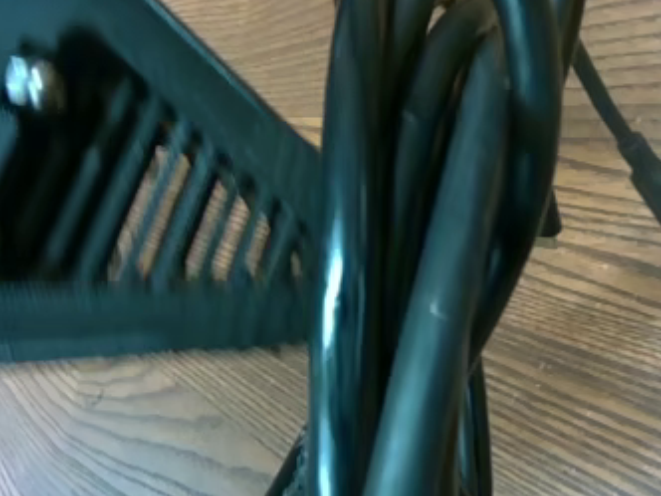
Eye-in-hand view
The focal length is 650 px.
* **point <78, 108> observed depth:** 0.090 m.
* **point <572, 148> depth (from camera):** 0.240 m.
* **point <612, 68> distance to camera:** 0.239 m.
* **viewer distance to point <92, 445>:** 0.411 m.
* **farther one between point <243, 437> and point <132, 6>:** Point <243, 437>.
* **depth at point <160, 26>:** 0.089 m.
